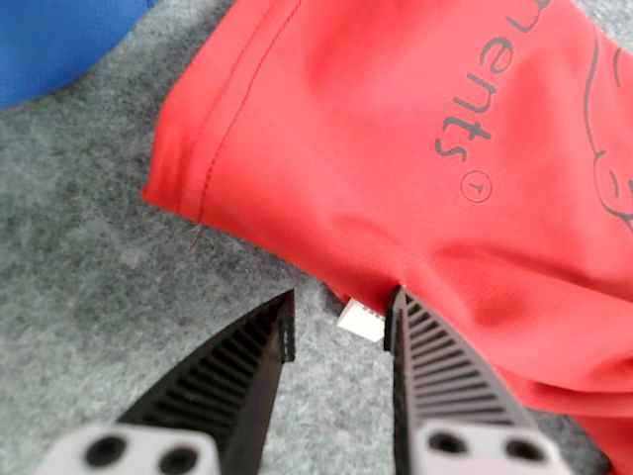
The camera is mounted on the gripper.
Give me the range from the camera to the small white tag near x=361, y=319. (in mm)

141 millimetres.

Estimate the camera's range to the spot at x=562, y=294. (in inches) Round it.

5 inches.

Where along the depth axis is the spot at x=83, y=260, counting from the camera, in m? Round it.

0.13 metres.

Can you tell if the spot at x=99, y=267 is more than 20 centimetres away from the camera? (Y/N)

N.

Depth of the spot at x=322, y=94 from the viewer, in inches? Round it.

5 inches.

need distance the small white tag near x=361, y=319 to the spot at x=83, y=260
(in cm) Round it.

9 centimetres.

